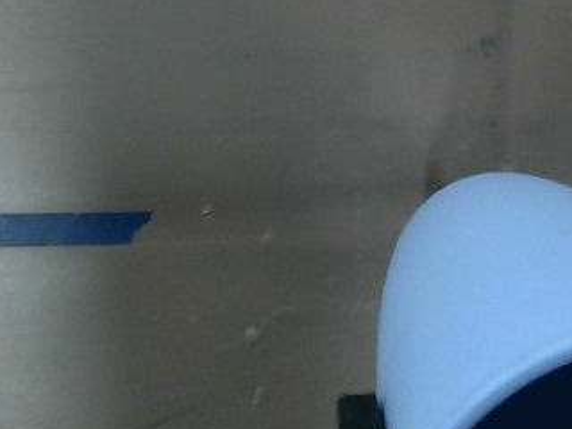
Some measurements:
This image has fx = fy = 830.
does the spot at pixel (68, 383) sit further than 20 centimeters away from the lens
Answer yes or no. yes
How far away from the viewer does the spot at pixel (168, 299) sit? roughly 25.8 centimeters
Tell me the distance from the viewpoint to the spot at pixel (424, 136). roughly 24.3 centimeters
Please tell me the depth of the spot at pixel (267, 358) as seen from the camera. roughly 26.1 centimeters
